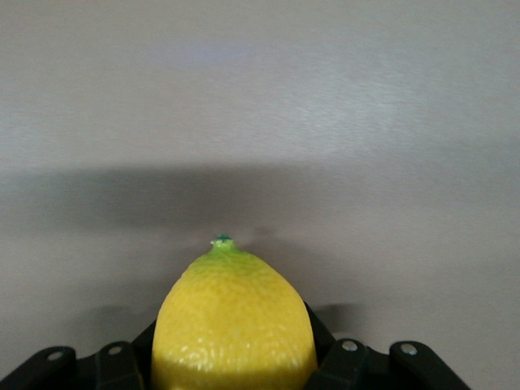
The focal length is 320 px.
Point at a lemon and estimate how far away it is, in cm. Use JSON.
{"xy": [233, 329], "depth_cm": 9.8}
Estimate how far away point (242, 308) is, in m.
0.103
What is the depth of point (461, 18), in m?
0.133
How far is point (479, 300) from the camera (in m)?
0.149
